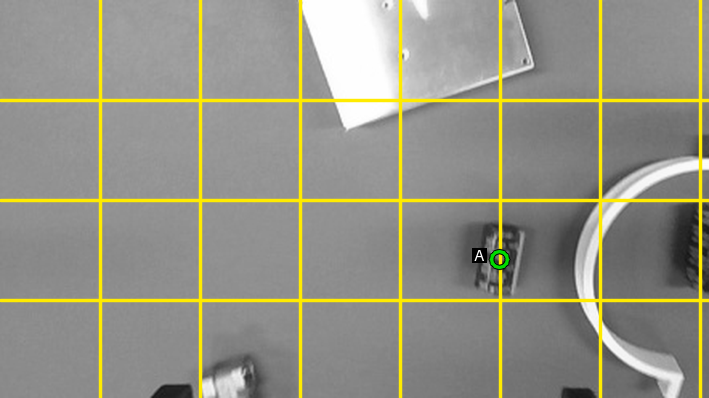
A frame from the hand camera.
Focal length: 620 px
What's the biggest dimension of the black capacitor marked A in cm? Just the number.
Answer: 5.0
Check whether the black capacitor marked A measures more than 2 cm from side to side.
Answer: yes
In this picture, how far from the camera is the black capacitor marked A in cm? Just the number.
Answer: 43.7
